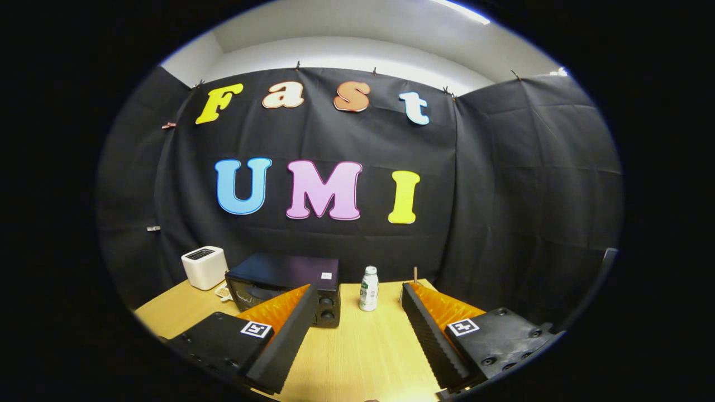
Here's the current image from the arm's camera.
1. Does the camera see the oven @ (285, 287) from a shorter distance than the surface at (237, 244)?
Yes.
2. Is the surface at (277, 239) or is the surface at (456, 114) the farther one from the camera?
The surface at (456, 114).
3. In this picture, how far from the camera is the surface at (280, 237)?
0.864 m.
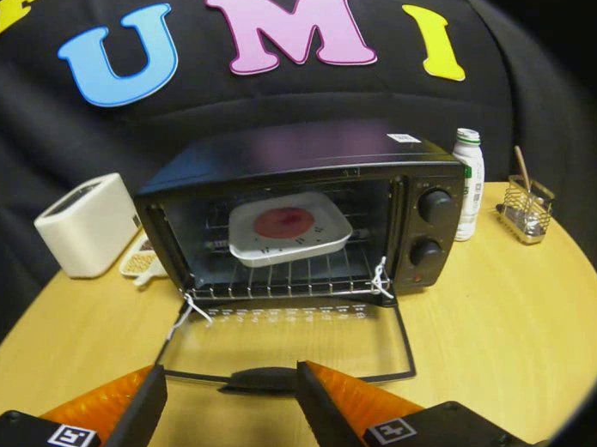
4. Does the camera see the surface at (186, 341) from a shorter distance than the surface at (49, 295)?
Yes.
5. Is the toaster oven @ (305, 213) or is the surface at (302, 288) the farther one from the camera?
The toaster oven @ (305, 213).
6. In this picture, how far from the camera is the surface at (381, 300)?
0.298 m.
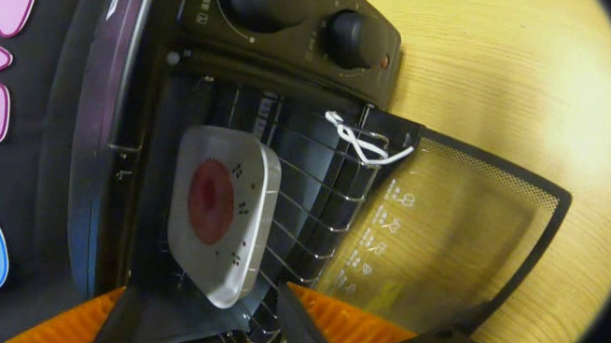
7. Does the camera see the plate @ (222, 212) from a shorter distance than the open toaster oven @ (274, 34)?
No.
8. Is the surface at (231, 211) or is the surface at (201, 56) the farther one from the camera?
The surface at (231, 211).
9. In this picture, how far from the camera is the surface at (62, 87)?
0.377 m.
